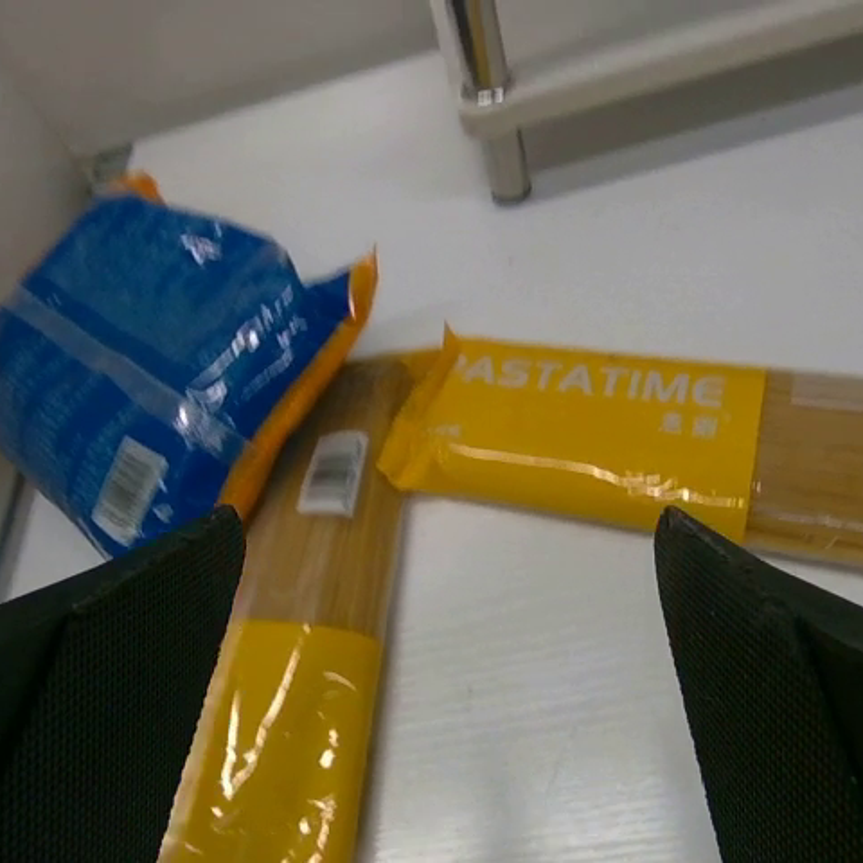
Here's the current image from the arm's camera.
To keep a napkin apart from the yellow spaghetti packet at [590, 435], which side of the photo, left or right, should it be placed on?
left

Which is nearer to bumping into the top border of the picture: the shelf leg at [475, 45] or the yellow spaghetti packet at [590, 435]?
the shelf leg

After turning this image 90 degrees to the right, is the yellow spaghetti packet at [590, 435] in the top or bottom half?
bottom

